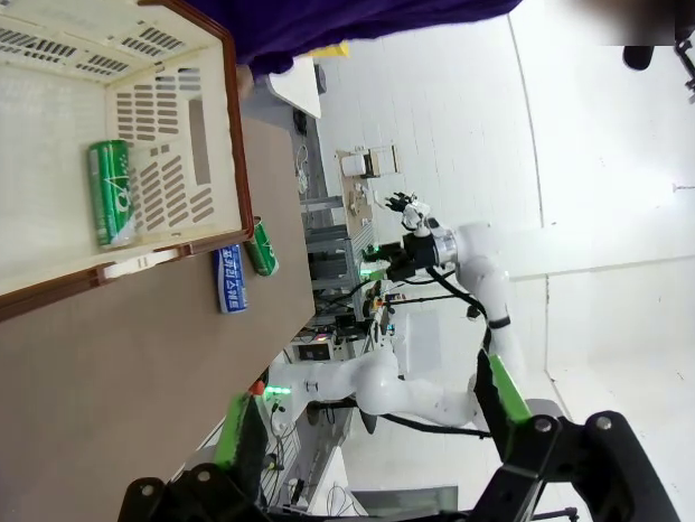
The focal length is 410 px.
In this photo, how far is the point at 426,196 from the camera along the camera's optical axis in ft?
14.396

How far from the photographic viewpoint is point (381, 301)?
3.114m

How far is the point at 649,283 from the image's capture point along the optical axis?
3.893 metres

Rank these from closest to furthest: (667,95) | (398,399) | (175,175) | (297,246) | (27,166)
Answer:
(27,166) → (175,175) → (398,399) → (297,246) → (667,95)

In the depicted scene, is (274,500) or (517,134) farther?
(517,134)

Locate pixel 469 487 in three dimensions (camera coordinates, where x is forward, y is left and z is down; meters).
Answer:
(3.038, -1.065, 1.959)

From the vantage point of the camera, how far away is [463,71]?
3.948m

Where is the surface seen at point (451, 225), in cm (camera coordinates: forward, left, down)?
(439.0, -115.1, -39.2)

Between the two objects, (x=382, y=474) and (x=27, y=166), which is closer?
(x=27, y=166)

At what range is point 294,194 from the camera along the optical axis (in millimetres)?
1227

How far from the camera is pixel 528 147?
397.3cm

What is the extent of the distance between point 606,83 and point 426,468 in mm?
4438

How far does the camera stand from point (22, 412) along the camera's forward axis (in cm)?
30.2

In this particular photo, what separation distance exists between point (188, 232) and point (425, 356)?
347.6 cm

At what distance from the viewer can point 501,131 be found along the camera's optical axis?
401.1 centimetres

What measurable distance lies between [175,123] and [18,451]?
1.375ft

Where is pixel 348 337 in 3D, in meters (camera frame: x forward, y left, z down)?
(3.300, -0.010, 0.629)

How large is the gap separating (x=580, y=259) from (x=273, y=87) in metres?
4.136

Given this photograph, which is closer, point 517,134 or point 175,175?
point 175,175

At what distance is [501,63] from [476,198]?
154.3 centimetres

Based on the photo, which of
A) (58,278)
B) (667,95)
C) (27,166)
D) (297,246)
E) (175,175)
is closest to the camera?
(58,278)

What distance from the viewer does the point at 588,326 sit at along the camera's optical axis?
421.4 centimetres

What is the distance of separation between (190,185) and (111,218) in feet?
0.352
